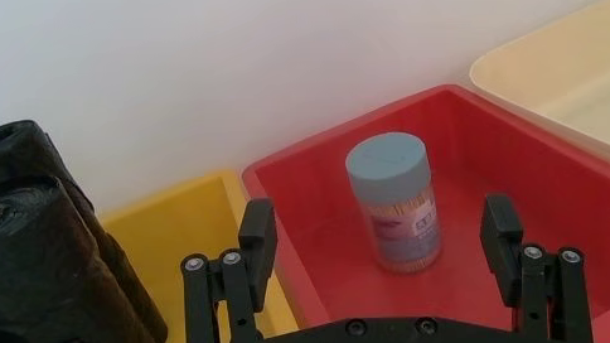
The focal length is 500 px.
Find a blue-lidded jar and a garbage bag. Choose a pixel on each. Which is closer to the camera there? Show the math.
Blue-lidded jar: pixel (386, 165), depth: about 29.9 cm
Garbage bag: pixel (44, 304), depth: about 17.4 cm
Compare the depths: 17.4 < 29.9
Closer: garbage bag
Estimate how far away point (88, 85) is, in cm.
32.4
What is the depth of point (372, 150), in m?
0.316
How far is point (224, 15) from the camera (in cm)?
35.1
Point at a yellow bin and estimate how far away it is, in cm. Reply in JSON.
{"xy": [190, 218], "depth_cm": 35.8}
